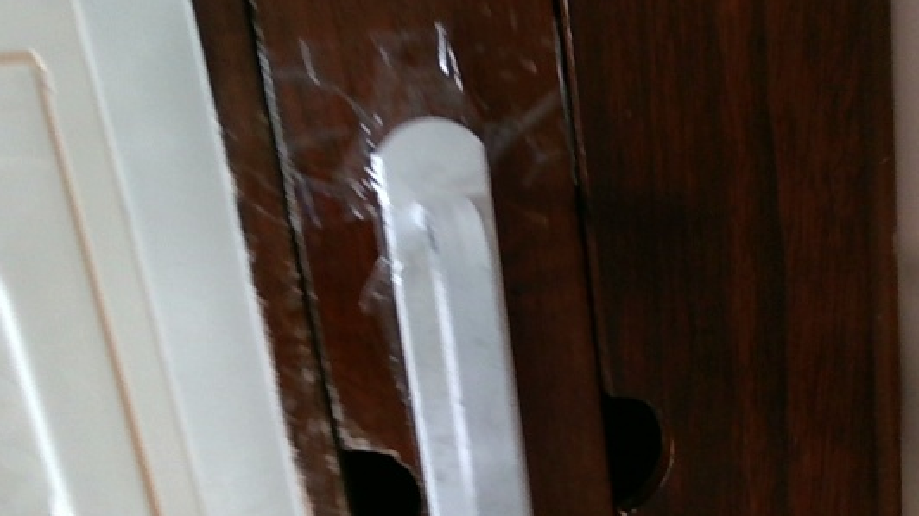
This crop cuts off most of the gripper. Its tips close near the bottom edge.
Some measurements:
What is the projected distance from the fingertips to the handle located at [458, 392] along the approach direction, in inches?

1.2 inches

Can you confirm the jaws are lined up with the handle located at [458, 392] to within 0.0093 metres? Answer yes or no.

no

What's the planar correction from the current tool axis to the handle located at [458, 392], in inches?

left by 0.2 inches and up by 0.8 inches

